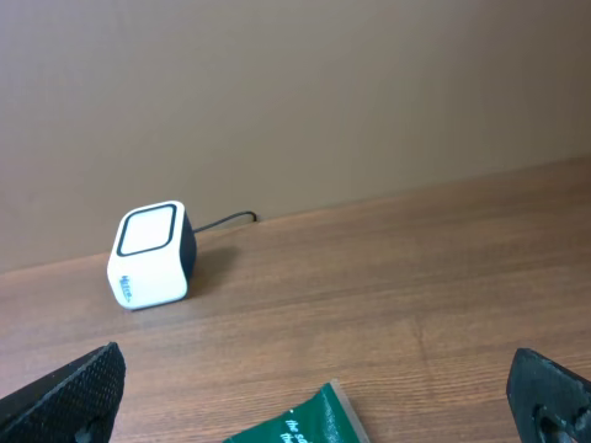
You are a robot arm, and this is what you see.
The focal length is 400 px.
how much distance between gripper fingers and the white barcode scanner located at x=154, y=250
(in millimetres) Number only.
419
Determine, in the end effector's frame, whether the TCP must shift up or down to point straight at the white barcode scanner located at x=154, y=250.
down
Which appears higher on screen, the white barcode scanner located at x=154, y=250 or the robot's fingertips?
the white barcode scanner located at x=154, y=250
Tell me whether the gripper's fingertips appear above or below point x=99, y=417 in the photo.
above
